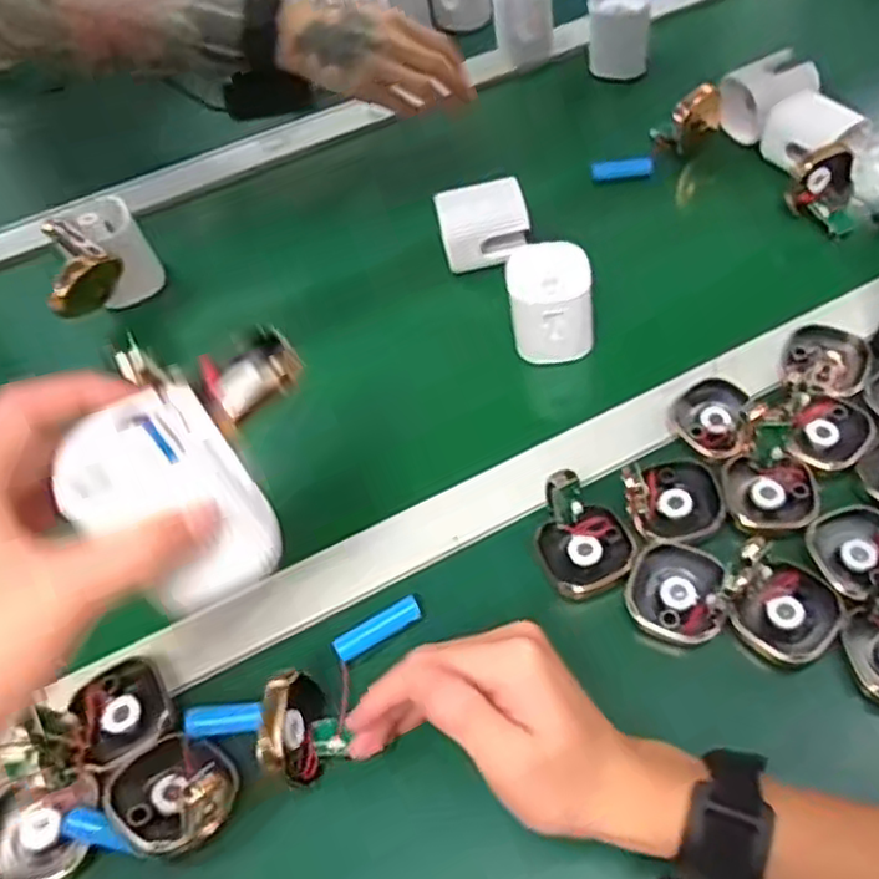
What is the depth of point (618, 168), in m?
0.670
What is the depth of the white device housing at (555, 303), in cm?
54.6
